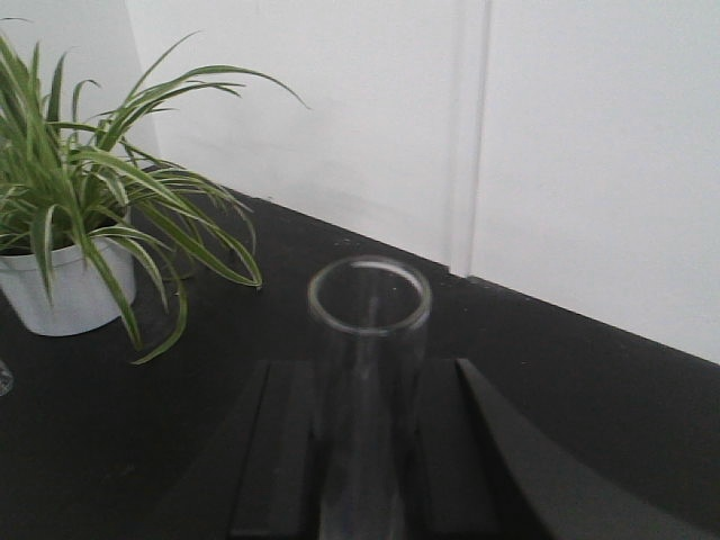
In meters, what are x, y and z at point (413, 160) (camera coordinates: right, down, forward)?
(0.072, -0.129, 0.785)

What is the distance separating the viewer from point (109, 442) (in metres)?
0.551

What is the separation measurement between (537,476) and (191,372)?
0.610 metres

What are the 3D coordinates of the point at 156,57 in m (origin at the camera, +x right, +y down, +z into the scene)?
(-0.392, -0.370, 1.066)

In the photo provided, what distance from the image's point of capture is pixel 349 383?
0.289 ft

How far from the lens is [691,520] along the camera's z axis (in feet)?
1.571

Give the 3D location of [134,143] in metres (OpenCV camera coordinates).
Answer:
(-0.465, -0.221, 1.138)

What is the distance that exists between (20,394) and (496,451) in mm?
663

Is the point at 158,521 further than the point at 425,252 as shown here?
No

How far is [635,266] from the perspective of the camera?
65.2 centimetres

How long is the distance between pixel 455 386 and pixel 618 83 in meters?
0.571

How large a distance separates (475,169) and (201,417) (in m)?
0.446

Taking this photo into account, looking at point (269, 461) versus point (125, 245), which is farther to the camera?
point (125, 245)

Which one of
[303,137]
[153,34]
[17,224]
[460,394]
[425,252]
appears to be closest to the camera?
[460,394]

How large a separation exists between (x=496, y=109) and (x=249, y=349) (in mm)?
418

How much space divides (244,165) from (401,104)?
0.388m

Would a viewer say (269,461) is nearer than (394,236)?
Yes

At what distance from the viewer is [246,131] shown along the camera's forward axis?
988mm

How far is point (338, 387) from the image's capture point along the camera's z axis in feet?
0.298

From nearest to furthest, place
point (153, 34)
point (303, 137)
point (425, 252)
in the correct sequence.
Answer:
point (425, 252), point (303, 137), point (153, 34)

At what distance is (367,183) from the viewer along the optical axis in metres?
0.860

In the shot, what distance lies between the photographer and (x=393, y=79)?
2.463 feet

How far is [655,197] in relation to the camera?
0.606 m
